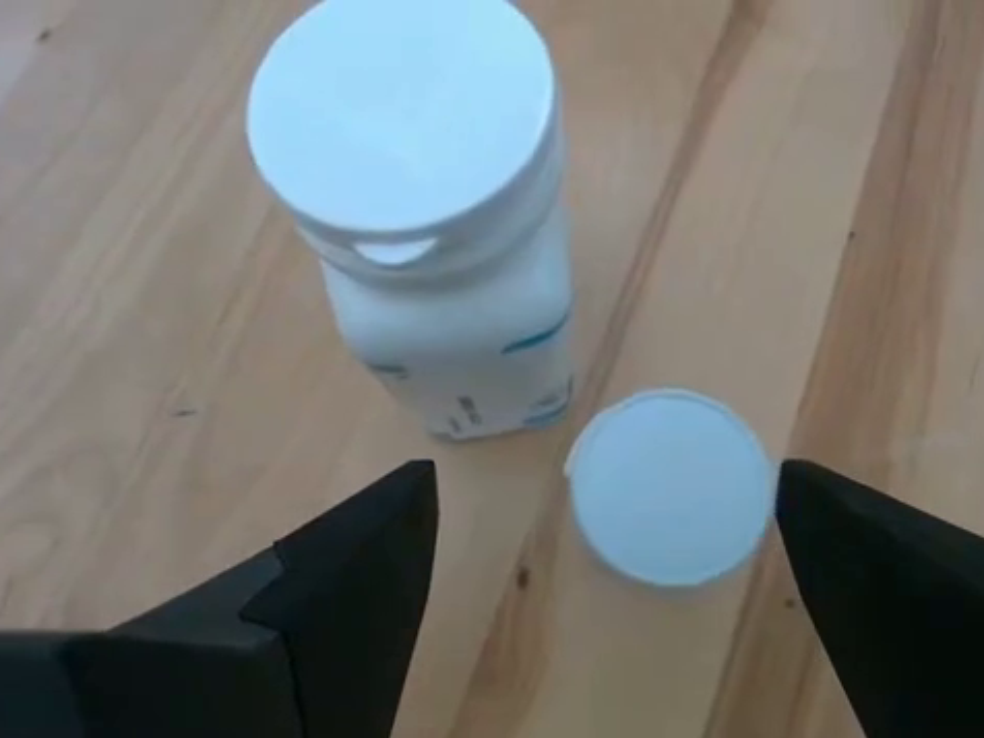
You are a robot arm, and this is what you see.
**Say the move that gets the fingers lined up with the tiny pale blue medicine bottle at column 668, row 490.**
0.7 cm to the right and 1.2 cm up to line up with the tiny pale blue medicine bottle at column 668, row 490.

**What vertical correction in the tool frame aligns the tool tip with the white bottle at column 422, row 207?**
Estimate: 4.8 cm up.

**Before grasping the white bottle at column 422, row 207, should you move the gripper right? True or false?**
False.

